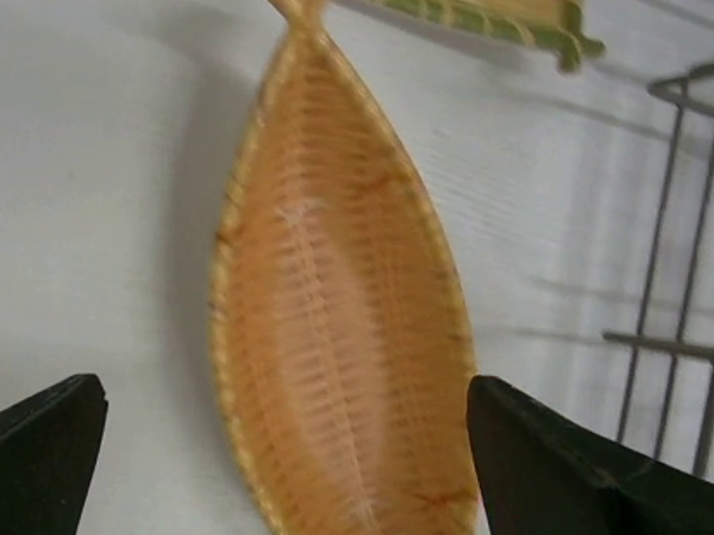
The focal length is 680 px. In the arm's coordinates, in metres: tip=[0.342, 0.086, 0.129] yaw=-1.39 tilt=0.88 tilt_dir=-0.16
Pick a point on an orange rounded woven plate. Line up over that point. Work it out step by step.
Orange rounded woven plate: pixel (340, 323)
Spot straight below the gripper: (187, 335)
Error right in the image ≈ 0.062 m
Error up in the image ≈ 0.003 m
Image right, in the arm's axes = (cos(yaw), sin(yaw)) = (cos(-1.39), sin(-1.39)) = (0.180, -0.984)
Image up, in the arm's axes = (-sin(yaw), cos(yaw)) = (0.984, 0.180)
Move = error right * image right + error up * image up = 0.062 * (0.180, -0.984) + 0.003 * (0.984, 0.180) = (0.014, -0.060) m
Target = tip + move = (0.342, 0.086) + (0.014, -0.060) = (0.356, 0.026) m
Length of the move = sqrt(0.014^2 + (-0.060)^2) = 0.062 m
Already lined up (within 0.02 m)? 0.062 >= 0.02, so no
